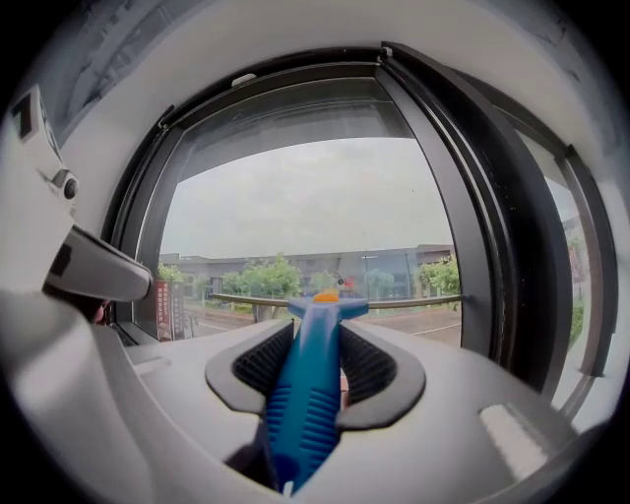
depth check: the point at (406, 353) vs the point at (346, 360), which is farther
the point at (346, 360)

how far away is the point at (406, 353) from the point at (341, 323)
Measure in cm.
around 4.6 cm

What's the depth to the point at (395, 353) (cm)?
around 5.1 cm

